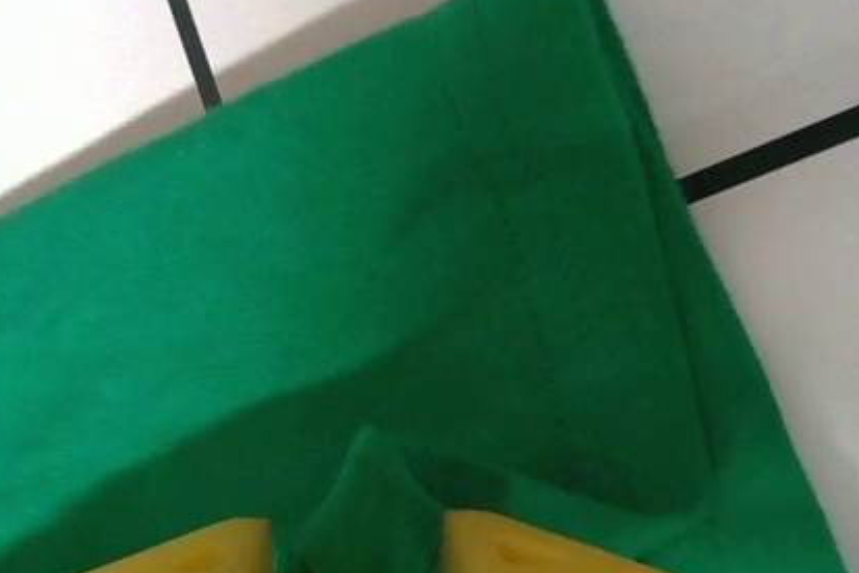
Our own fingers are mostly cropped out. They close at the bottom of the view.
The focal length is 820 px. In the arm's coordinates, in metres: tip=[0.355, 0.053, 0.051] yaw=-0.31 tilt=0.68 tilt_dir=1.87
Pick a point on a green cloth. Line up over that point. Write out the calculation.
Green cloth: at (409, 287)
Going straight down, the gripper lands at: (461, 490)
Error right in the image ≈ -0.007 m
Error up in the image ≈ 0.032 m
Image right, in the arm's axes = (cos(yaw), sin(yaw)) = (cos(-0.31), sin(-0.31)) = (0.952, -0.305)
Image up, in the arm's axes = (-sin(yaw), cos(yaw)) = (0.305, 0.952)
Move = error right · image right + error up · image up = -0.007 · (0.952, -0.305) + 0.032 · (0.305, 0.952) = (0.003, 0.033) m
Target = tip + move = (0.355, 0.053) + (0.003, 0.033) = (0.358, 0.086) m
Length of the move = √(0.003² + 0.033²) = 0.033 m
Already lined up (within 0.02 m)? 0.033 ≥ 0.02, so no
